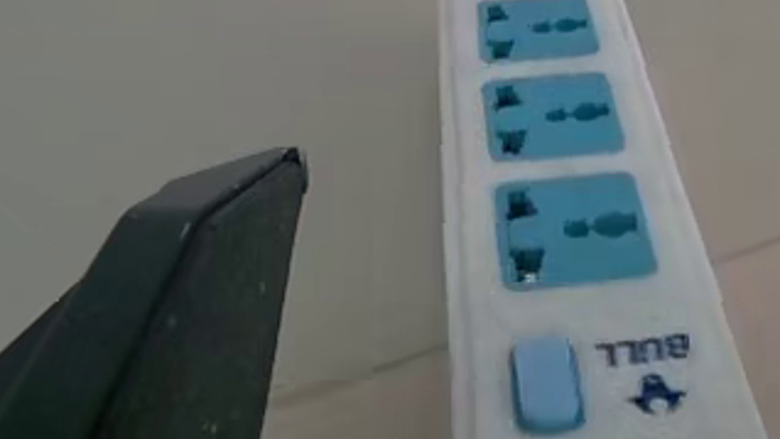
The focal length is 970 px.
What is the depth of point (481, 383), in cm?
17.4
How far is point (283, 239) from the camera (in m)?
0.095
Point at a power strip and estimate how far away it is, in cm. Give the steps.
Pixel: (580, 280)
Endpoints: (447, 297), (714, 286)
Apparent size = sqrt((714 - 447)^2 + (297 - 286)^2) = 267 px
Actual size ≈ 5.3 cm
Depth = focal length * actual size / apparent size = 970 * 5.3 / 267 = 19.3 cm
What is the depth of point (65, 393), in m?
0.061
